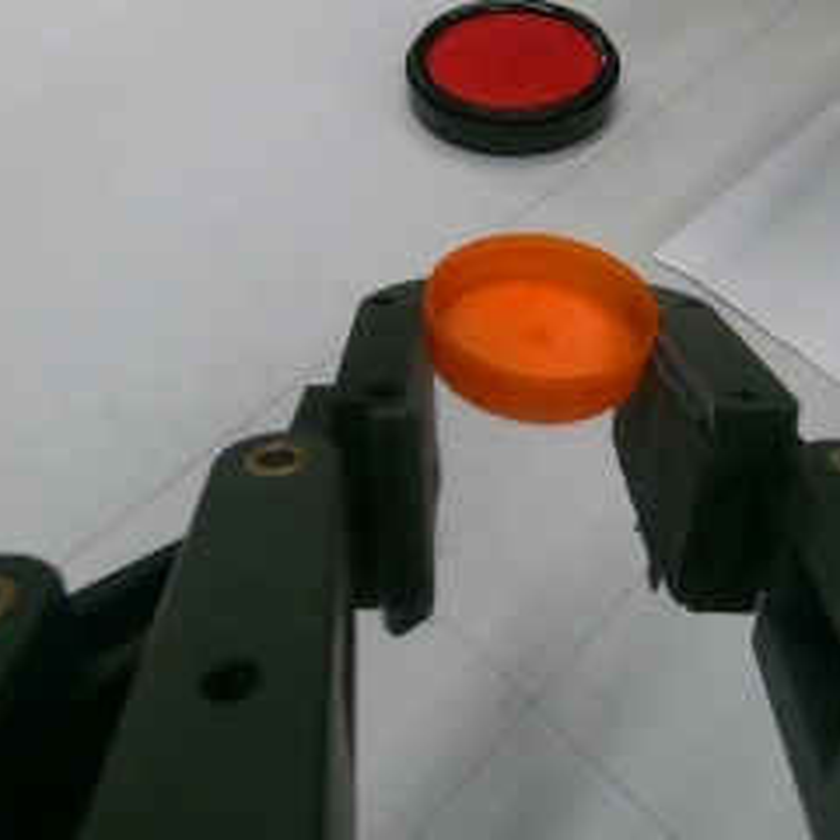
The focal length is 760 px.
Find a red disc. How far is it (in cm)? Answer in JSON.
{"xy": [516, 61], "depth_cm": 24.4}
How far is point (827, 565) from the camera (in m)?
0.068
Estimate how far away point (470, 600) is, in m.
0.158
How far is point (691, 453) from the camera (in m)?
0.084
